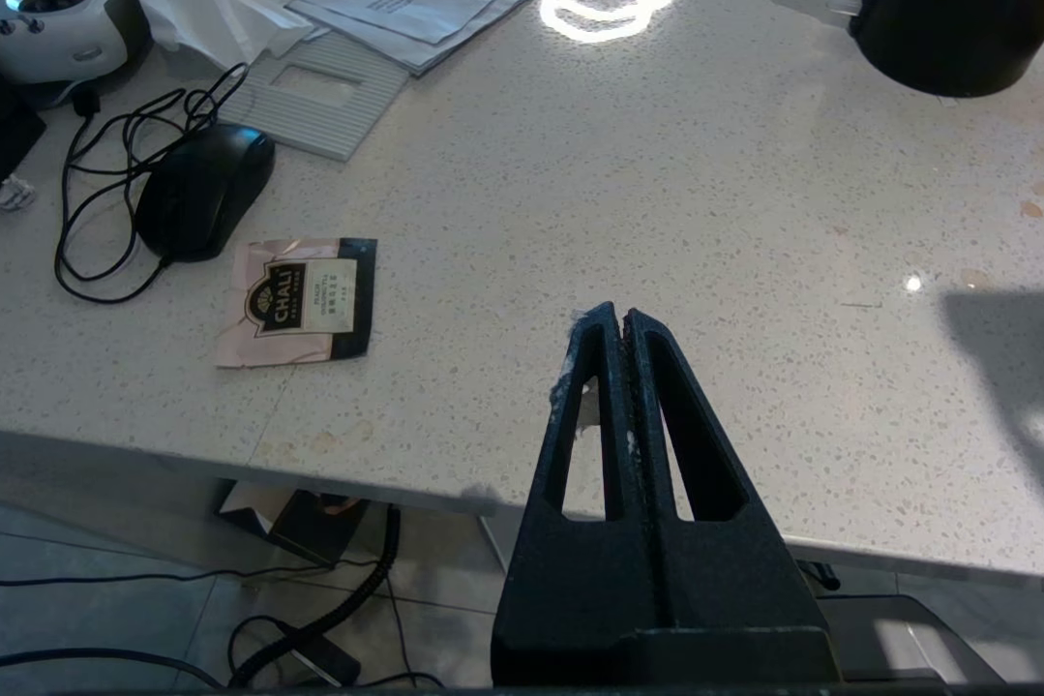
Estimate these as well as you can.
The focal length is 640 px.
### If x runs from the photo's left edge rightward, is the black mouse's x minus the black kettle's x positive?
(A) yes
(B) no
B

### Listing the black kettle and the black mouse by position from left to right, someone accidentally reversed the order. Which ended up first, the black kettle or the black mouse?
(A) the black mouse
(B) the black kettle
B

